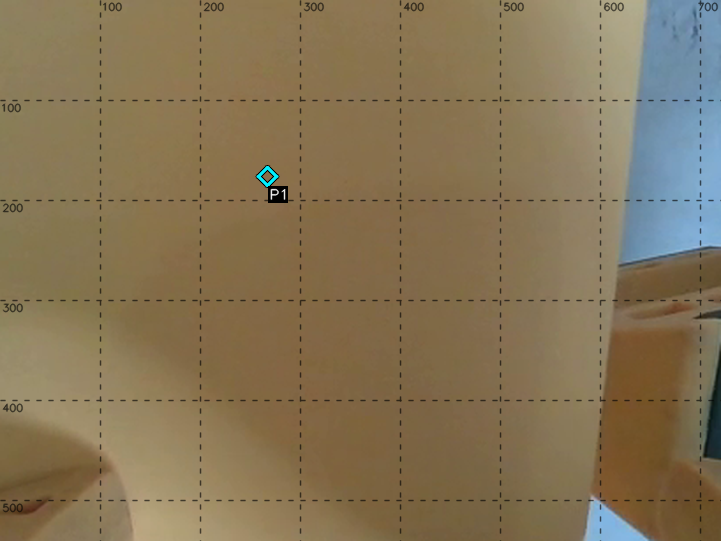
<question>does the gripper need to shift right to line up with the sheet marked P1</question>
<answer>No</answer>
